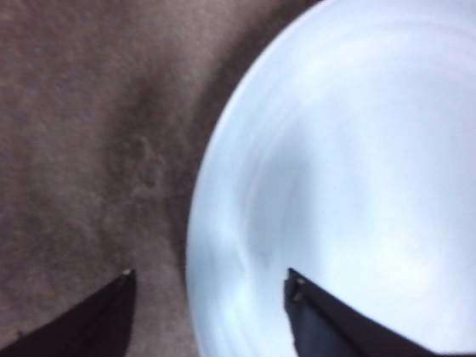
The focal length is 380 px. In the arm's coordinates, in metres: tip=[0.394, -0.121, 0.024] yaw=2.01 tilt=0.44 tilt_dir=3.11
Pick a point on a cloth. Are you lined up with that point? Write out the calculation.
Cloth: pixel (78, 108)
Spot straight below the gripper: (210, 282)
Error right in the picture ≈ -0.044 m
Error up in the picture ≈ 0.062 m
Picture right, in the arm's axes = (cos(yaw), sin(yaw)) = (cos(2.01), sin(2.01)) = (-0.425, 0.905)
Picture up, in the arm's axes = (-sin(yaw), cos(yaw)) = (-0.905, -0.425)
Move = error right * picture right + error up * picture up = -0.044 * (-0.425, 0.905) + 0.062 * (-0.905, -0.425) = (-0.037, -0.066) m
New position = tip + move = (0.394, -0.121) + (-0.037, -0.066) = (0.357, -0.187) m
Length of the move = sqrt((-0.037)^2 + (-0.066)^2) = 0.076 m
Lined up (within 0.02 m)? 0.076 >= 0.02, so no
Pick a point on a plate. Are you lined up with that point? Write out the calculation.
Plate: pixel (337, 176)
Spot straight below the gripper: (210, 282)
Error right in the picture ≈ 0.052 m
Error up in the picture ≈ 0.038 m
Picture right, in the arm's axes = (cos(yaw), sin(yaw)) = (cos(2.01), sin(2.01)) = (-0.425, 0.905)
Picture up, in the arm's axes = (-sin(yaw), cos(yaw)) = (-0.905, -0.425)
Move = error right * picture right + error up * picture up = 0.052 * (-0.425, 0.905) + 0.038 * (-0.905, -0.425) = (-0.056, 0.031) m
New position = tip + move = (0.394, -0.121) + (-0.056, 0.031) = (0.338, -0.090) m
Length of the move = sqrt((-0.056)^2 + 0.031^2) = 0.064 m
Lined up (within 0.02 m)? 0.064 >= 0.02, so no
